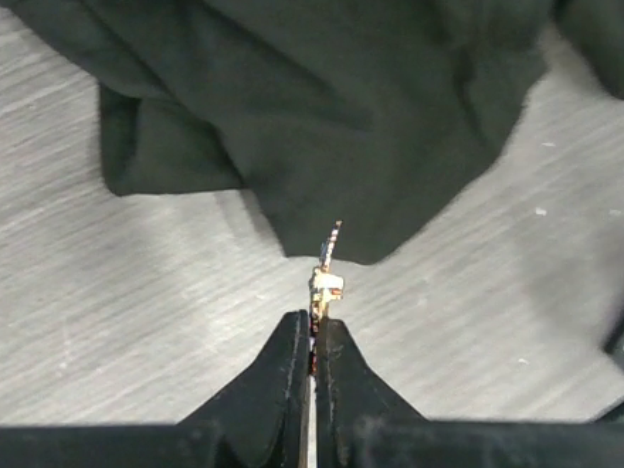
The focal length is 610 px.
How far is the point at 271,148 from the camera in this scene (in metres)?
0.215

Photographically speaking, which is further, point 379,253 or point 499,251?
point 499,251

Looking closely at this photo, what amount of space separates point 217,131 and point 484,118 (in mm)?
101

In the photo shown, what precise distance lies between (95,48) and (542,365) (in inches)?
10.31

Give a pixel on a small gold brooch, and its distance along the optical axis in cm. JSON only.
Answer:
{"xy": [326, 284], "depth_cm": 15.5}

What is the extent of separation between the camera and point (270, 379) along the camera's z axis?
10.0 cm

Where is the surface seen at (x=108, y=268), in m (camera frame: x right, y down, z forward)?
(-0.079, 0.014, 0.237)

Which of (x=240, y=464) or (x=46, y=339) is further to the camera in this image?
(x=46, y=339)

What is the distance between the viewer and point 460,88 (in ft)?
0.746

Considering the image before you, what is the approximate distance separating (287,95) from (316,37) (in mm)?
21

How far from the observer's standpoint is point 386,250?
10.03 inches

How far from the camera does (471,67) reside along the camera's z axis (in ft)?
0.708

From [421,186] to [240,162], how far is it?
0.237 ft

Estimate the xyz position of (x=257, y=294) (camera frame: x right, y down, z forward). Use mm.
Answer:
(-23, 26, 260)

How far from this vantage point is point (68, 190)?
0.229 metres

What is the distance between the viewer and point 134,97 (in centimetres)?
22.1

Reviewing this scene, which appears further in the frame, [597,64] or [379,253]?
[597,64]

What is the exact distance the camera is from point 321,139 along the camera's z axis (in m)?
0.213
